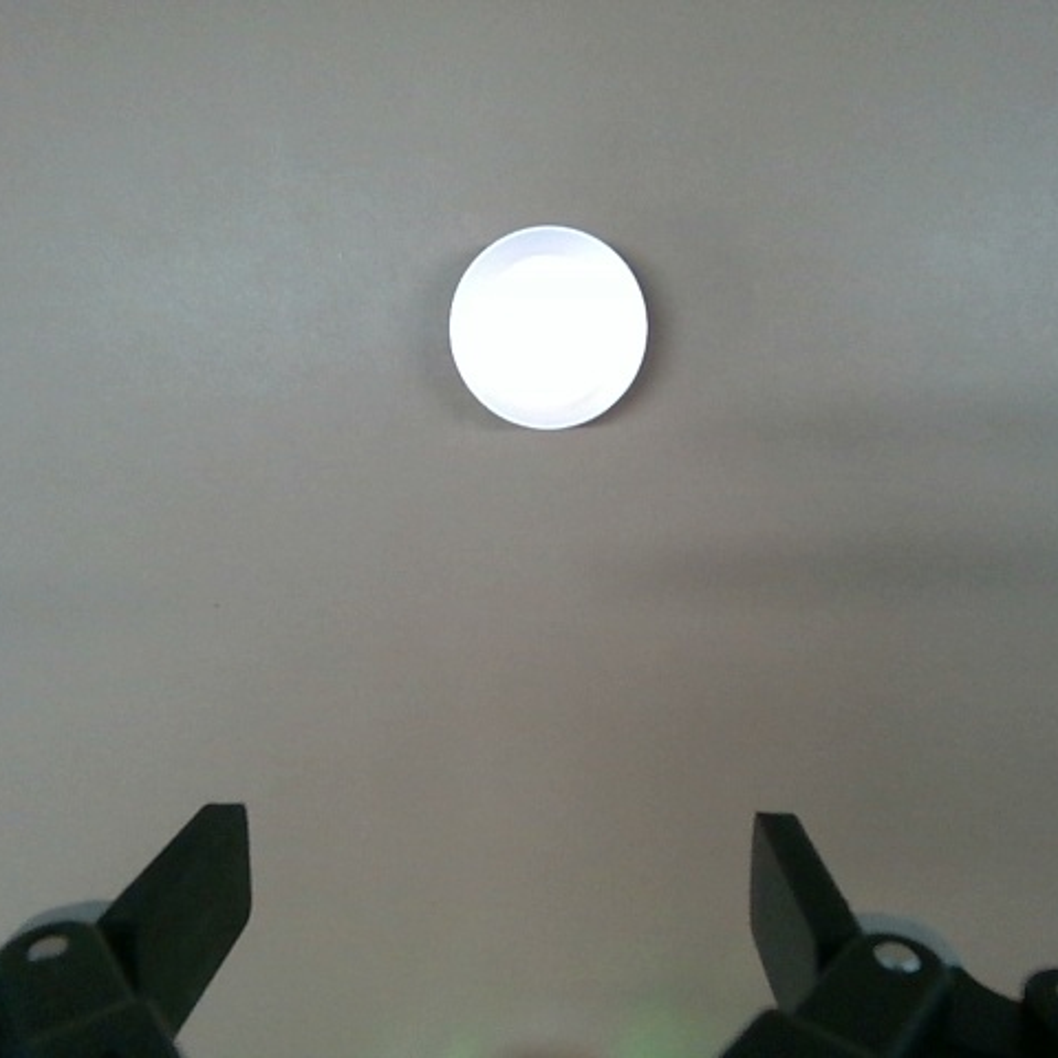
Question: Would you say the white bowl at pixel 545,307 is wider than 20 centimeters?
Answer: No

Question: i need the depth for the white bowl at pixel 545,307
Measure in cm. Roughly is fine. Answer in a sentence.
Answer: The white bowl at pixel 545,307 has a depth from the camera of 53 centimeters.

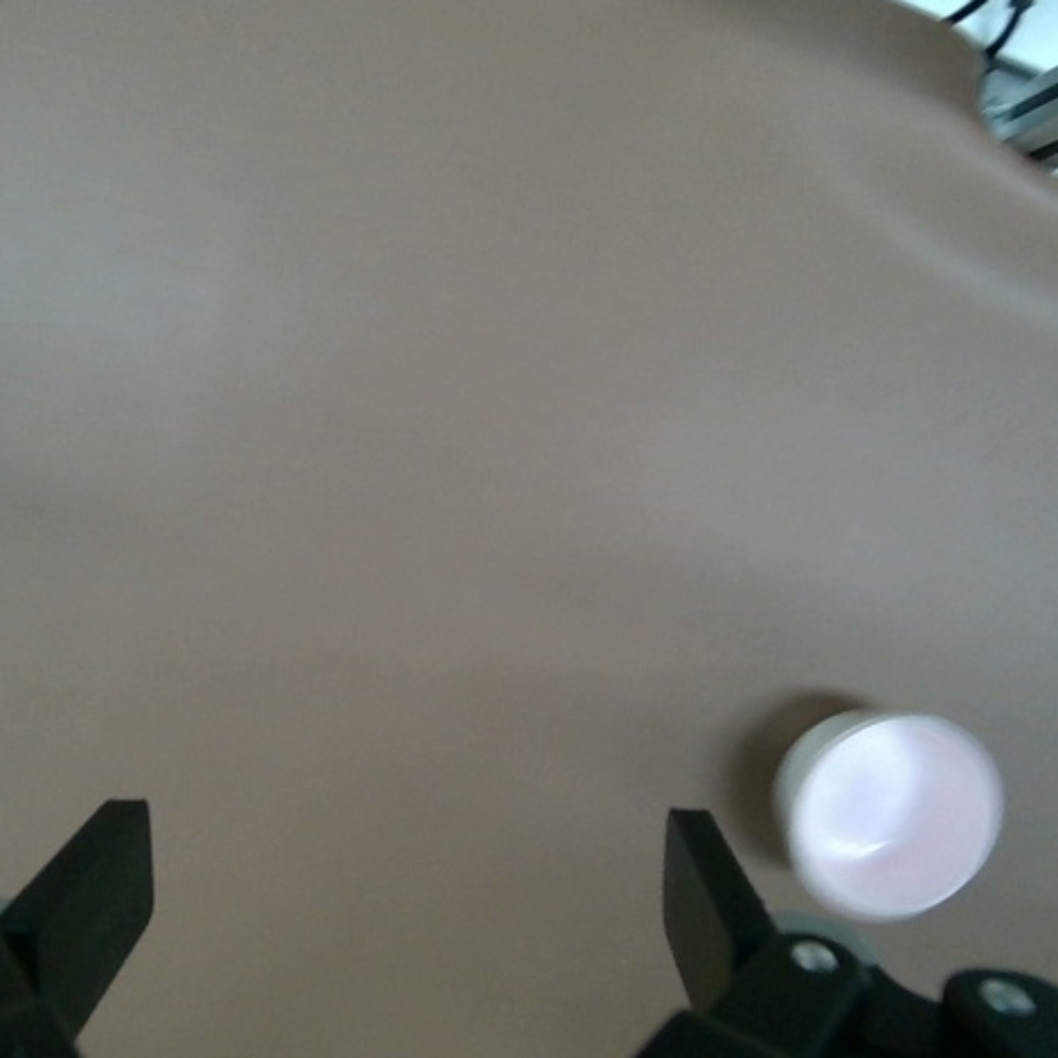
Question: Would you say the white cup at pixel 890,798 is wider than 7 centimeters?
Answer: Yes

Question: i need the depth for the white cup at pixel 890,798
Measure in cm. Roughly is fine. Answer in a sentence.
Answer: The white cup at pixel 890,798 has a depth from the camera of 50 centimeters.

